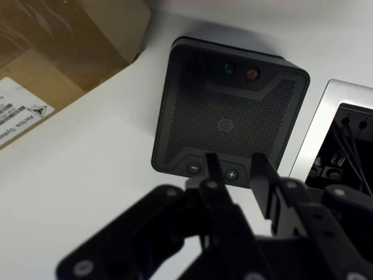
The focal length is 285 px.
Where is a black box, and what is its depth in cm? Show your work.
Location: (229, 113)
Edge pixels: (161, 101), (292, 128)
Size in pixels = sqrt((292 - 161)^2 + (128 - 101)^2) = 134 px
Real size: about 11.9 cm
Depth = focal length * real size / size in pixels = 285 * 11.9 / 134 = 25.3 cm
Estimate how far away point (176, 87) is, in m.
0.230
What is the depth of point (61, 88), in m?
0.246
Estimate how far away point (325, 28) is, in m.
0.287
